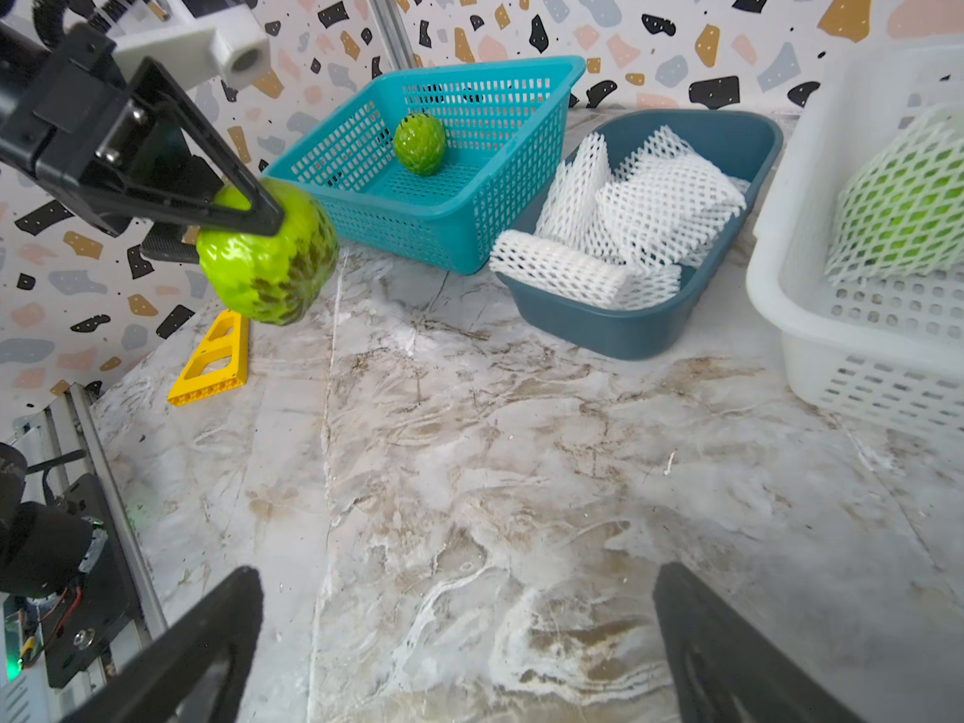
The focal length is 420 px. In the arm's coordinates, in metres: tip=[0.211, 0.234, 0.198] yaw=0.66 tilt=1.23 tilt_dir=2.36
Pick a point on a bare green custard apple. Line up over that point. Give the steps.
Bare green custard apple: pixel (267, 265)
Going straight down, the gripper lands at: (569, 688)
Offset right in the image ≈ -0.103 m
Offset up in the image ≈ 0.145 m
Image right, in the arm's axes = (cos(yaw), sin(yaw)) = (cos(0.66), sin(0.66)) = (0.790, 0.613)
Image up, in the arm's axes = (-sin(yaw), cos(yaw)) = (-0.613, 0.790)
Move = offset right × image right + offset up × image up = -0.103 × (0.790, 0.613) + 0.145 × (-0.613, 0.790) = (-0.170, 0.051) m
Target = tip + move = (0.211, 0.234) + (-0.170, 0.051) = (0.041, 0.285) m
Length of the move = √((-0.170)² + 0.051²) = 0.177 m
Lined up before moving (within 0.02 m)? 0.177 ≥ 0.02, so no
